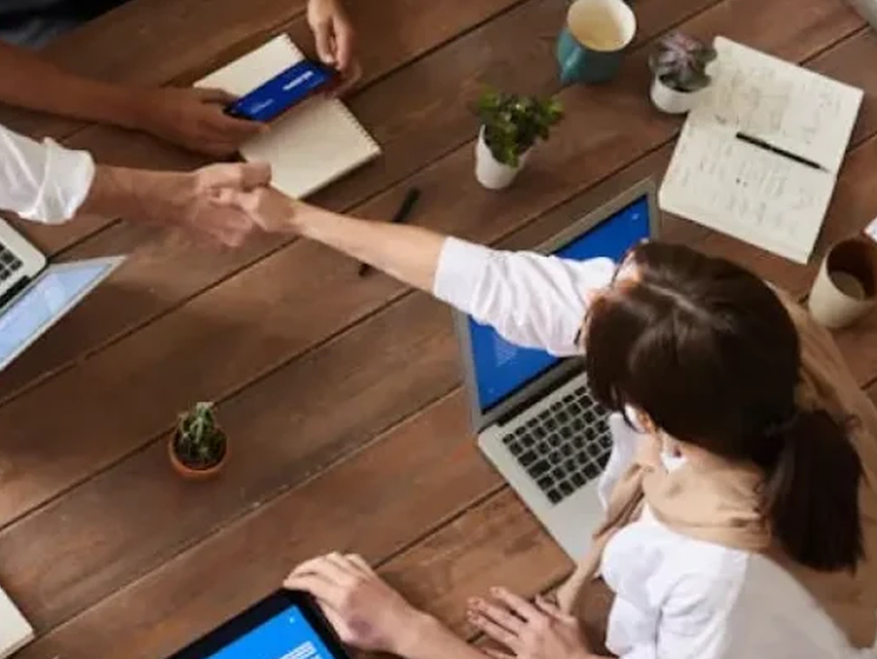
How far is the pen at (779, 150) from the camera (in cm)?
222.9
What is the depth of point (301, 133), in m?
2.227
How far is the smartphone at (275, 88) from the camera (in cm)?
223.8
